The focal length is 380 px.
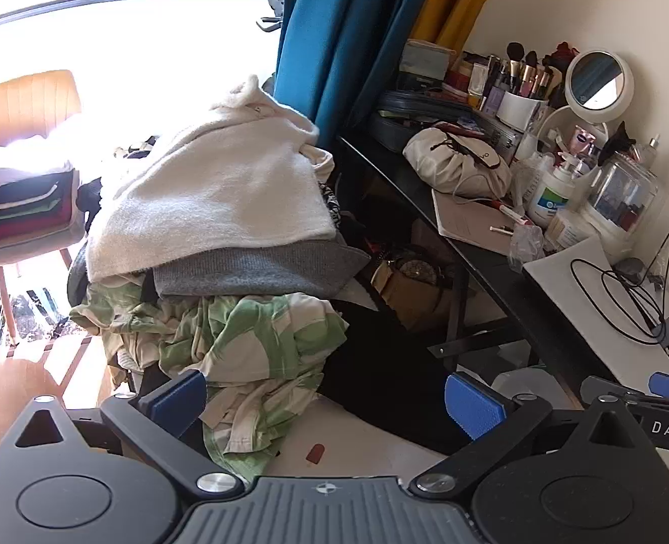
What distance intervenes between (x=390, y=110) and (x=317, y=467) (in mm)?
811

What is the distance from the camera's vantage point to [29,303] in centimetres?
108.4

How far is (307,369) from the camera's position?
56.0cm

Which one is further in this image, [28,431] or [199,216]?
[199,216]

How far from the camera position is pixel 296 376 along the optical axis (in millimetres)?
548

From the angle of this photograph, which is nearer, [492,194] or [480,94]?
[492,194]

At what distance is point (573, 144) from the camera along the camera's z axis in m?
0.82

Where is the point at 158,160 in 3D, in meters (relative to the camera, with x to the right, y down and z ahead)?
(-0.313, -0.202, 0.598)

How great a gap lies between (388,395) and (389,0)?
0.85 m

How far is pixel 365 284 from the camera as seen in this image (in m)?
0.84

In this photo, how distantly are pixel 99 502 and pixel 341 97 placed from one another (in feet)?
3.14

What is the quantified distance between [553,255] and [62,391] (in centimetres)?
134.8

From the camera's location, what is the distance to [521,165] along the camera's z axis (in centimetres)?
82.6

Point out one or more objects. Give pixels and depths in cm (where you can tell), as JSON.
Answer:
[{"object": "chair", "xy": [25, 99]}, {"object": "black garment", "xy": [388, 385], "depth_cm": 62.0}, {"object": "green-and-white patterned garment", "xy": [242, 346], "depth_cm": 51.2}]

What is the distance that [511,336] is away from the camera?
624 millimetres

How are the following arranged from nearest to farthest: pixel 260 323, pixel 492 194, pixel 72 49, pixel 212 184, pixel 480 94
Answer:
pixel 260 323 → pixel 212 184 → pixel 492 194 → pixel 480 94 → pixel 72 49

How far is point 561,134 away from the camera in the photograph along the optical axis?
82.9cm

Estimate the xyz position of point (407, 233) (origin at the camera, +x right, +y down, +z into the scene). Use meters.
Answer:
(0.229, -0.121, 1.161)
